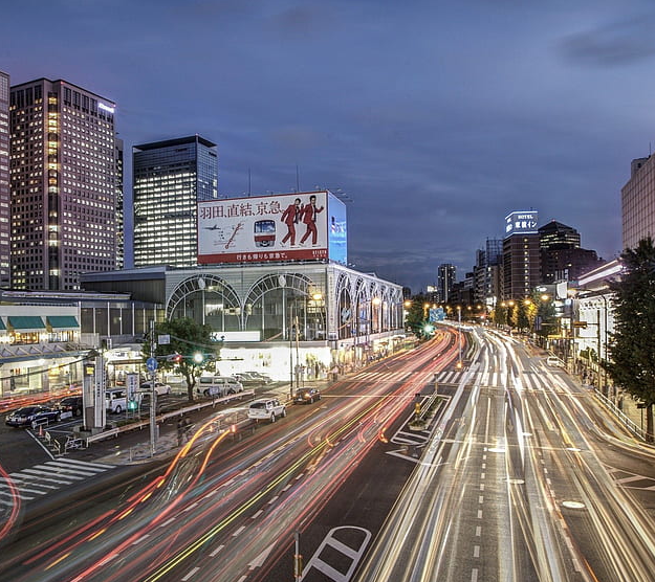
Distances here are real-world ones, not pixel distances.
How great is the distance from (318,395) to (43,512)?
1240 inches

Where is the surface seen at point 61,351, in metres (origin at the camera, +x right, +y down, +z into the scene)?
(-29.35, 6.64, 61.35)

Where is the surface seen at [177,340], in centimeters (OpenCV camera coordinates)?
(-1356, 449, 5054)

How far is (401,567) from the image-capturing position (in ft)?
56.4

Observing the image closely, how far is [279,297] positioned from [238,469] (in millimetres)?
46840

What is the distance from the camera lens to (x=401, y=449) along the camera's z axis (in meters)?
32.4

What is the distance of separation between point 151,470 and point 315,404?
893 inches

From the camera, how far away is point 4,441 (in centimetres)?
3704

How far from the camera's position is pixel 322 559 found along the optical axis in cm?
1767

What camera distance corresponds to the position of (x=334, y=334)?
73693 millimetres

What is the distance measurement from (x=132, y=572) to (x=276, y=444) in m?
17.6

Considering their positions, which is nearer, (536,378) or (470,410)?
(470,410)

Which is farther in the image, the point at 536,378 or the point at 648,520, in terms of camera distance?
the point at 536,378

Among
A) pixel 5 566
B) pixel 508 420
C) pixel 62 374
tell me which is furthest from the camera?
pixel 62 374

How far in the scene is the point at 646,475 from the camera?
27.2 m

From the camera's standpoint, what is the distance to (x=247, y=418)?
4271cm

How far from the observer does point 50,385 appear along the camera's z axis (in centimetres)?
6053

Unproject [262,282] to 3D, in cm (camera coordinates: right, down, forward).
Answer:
(-879, -121, 7536)

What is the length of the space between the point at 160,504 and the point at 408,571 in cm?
1107

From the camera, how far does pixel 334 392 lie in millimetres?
58285

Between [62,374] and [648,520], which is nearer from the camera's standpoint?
[648,520]

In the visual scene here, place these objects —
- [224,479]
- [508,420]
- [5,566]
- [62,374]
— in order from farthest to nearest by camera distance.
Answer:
[62,374]
[508,420]
[224,479]
[5,566]

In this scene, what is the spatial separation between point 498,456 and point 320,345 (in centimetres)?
4332
